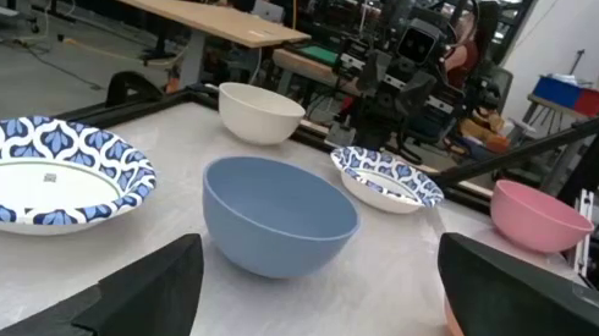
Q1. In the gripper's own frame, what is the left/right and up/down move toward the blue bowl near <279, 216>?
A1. left by 1.7 cm and down by 12.7 cm

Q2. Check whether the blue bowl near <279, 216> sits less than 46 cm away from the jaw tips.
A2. yes

